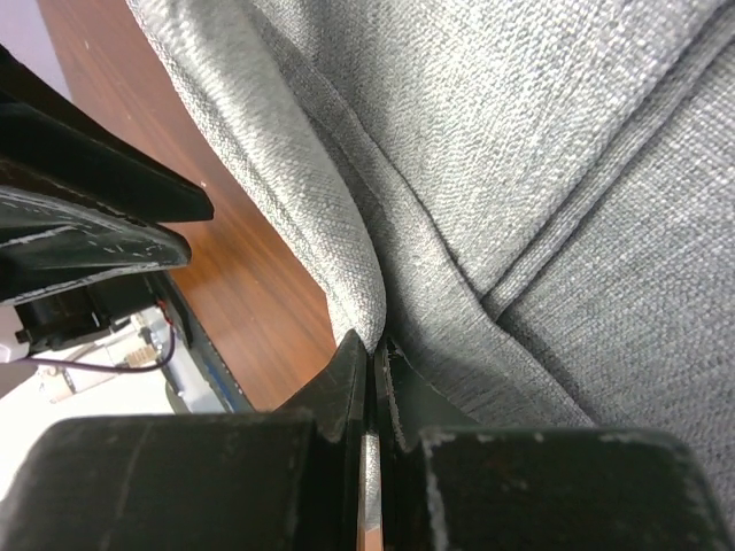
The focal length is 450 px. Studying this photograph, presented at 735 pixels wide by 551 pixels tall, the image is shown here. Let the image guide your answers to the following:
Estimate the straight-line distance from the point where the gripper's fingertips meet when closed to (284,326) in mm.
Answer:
109

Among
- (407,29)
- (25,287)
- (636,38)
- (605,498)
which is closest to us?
(605,498)

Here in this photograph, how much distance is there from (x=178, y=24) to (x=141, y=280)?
0.486 meters

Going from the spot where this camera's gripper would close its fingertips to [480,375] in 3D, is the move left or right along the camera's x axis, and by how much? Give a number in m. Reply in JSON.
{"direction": "right", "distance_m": 0.029}

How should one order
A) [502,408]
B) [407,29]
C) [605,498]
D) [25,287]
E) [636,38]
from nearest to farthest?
[605,498] < [636,38] < [407,29] < [502,408] < [25,287]

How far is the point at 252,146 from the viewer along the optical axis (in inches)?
4.57

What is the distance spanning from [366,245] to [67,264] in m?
0.115

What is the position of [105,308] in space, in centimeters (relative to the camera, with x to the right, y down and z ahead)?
(-30.7, 2.9, 50.5)

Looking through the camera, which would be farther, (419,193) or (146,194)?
(146,194)

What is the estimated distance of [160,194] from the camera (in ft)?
0.560

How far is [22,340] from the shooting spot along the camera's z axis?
1.440 ft

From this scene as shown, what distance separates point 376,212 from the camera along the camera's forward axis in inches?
5.13

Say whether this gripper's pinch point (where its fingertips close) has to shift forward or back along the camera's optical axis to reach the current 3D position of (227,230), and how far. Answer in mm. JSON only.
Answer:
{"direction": "forward", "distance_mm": 111}

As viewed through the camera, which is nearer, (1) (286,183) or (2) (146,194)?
(1) (286,183)

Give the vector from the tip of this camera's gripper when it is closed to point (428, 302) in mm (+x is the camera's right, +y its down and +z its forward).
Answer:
(16, -12, -24)

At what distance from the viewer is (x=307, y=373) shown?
0.248m

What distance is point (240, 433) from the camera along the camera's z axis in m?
0.033

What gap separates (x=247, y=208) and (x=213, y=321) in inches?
8.59

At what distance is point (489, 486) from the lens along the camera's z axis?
0.031m

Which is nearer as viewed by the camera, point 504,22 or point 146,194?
point 504,22

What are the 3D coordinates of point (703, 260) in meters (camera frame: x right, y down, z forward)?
(0.050, -0.004, 0.069)

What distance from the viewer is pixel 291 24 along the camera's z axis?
127mm

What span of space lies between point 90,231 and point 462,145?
0.124 metres

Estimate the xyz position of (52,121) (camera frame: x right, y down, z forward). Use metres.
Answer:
(-0.110, -0.055, 0.151)

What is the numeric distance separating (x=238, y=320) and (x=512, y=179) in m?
0.272

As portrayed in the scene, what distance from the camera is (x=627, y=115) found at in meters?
0.068

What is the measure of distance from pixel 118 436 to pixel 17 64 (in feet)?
0.592
